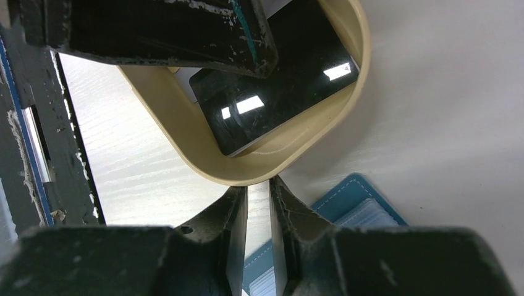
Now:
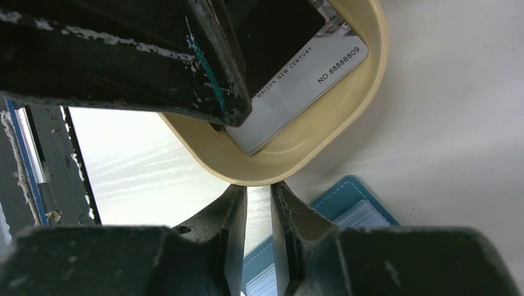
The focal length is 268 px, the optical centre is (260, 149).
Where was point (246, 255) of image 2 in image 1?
[248, 255]
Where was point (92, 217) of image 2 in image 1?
[96, 217]
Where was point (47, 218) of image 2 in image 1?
[53, 217]
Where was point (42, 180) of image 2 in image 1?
[47, 179]
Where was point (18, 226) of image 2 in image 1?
[23, 226]
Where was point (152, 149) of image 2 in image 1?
[155, 148]
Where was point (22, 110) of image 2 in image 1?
[28, 109]
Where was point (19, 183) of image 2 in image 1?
[25, 182]
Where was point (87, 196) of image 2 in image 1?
[91, 195]
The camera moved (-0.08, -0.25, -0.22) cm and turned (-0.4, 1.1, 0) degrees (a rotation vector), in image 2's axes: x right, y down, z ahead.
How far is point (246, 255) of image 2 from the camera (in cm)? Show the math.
Match in image 1: (248, 255)
Lens distortion: small
Without the rotation = (248, 255) rotated by (0.4, -1.1, 0) degrees = (243, 253)
Shift in x = 243 − 246 = -3 px, too small to triangulate
Depth by eye ≈ 17.1 cm
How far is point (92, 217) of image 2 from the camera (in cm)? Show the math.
Match in image 1: (96, 217)
Lens distortion: small
Without the rotation = (96, 217) rotated by (0.4, -1.1, 0) degrees = (89, 216)
Shift in x = 89 − 92 = -3 px, too small to triangulate
Depth by eye ≈ 22.1 cm
